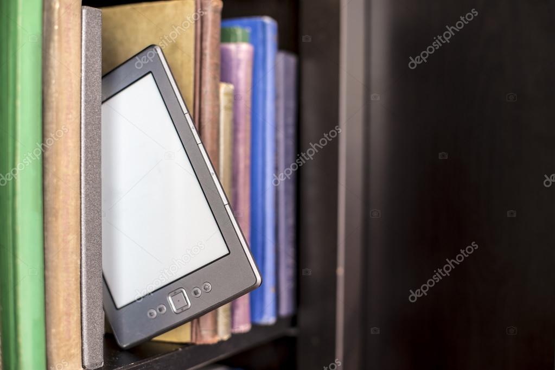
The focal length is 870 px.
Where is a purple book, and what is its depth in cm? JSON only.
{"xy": [240, 153], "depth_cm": 60.7}
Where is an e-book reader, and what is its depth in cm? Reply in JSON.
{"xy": [161, 210], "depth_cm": 54.1}
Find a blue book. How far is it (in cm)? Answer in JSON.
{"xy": [263, 161], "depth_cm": 63.2}
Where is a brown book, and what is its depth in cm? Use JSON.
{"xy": [224, 182], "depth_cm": 58.4}
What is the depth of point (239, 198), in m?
0.604
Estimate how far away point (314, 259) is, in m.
0.633
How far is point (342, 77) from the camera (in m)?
0.611
